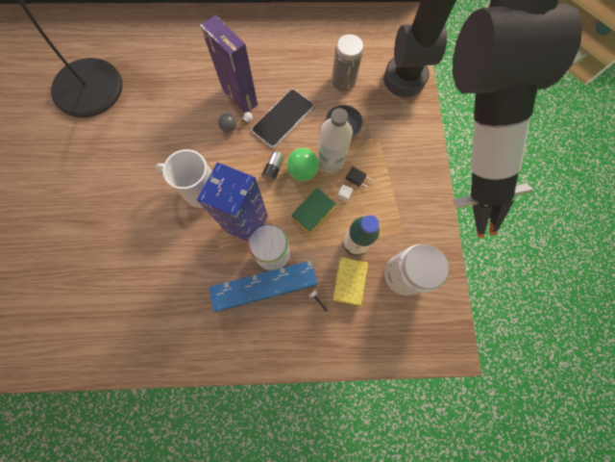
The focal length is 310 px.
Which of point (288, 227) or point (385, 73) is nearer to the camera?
point (288, 227)

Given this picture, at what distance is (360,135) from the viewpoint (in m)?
0.76

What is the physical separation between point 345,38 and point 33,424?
1.80 m

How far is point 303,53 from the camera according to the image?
815 mm

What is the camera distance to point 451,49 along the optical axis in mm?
1791

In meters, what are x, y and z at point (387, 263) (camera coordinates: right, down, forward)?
(0.171, 0.068, 0.668)

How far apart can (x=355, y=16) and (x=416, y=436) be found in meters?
1.52

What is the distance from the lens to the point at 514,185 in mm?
420

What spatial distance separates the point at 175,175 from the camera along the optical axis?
0.65m

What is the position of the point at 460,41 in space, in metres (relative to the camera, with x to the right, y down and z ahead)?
(0.174, -0.215, 0.357)

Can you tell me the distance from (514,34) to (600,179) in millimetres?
1838

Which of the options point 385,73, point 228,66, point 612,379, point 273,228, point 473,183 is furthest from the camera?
point 612,379

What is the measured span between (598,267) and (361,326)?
1520mm

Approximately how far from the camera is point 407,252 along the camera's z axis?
21.97 inches

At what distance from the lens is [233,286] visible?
624 mm

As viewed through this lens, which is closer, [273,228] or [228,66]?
[273,228]

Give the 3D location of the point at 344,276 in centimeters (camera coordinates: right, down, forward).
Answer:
(7.5, 9.3, 63.7)

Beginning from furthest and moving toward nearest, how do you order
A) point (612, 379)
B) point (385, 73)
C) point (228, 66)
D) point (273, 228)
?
point (612, 379), point (385, 73), point (228, 66), point (273, 228)

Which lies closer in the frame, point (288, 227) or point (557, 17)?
point (557, 17)

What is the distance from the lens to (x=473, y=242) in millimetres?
1507

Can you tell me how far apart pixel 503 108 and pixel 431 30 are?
0.38m

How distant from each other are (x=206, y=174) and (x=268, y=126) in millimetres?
224

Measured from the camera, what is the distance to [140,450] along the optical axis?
1261mm
